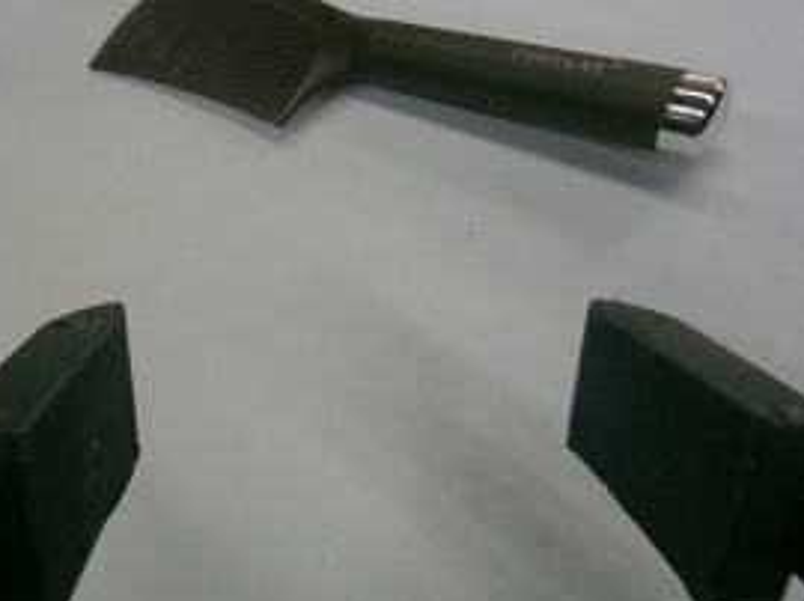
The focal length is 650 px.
**how far apart the black comb seen at <251, 52> and the small bright metal cap seen at <692, 117>
In cm, please. Use a full sentence.**
The Euclidean distance from the black comb seen at <251, 52> to the small bright metal cap seen at <692, 117> measures 13.8 cm.

**I'd like to know the width of the small bright metal cap. In cm, please. Use a full sentence.**
The physical width of the small bright metal cap comes out to 1.2 cm.

**How far into the scene is the small bright metal cap, counting from the camera? In cm, please. Use a full sentence.**
The small bright metal cap sits 14.7 cm from the camera.

